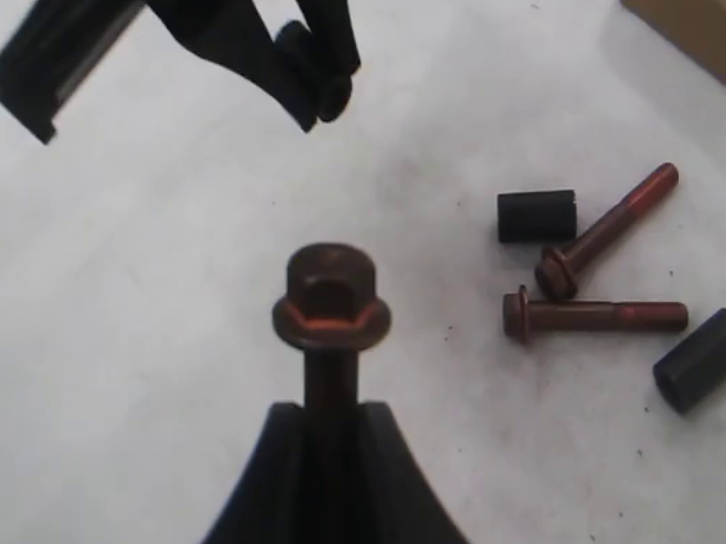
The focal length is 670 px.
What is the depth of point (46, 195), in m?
0.352
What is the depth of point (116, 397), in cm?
30.1
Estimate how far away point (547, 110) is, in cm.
30.5
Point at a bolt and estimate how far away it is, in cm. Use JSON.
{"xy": [558, 270], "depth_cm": 27.0}
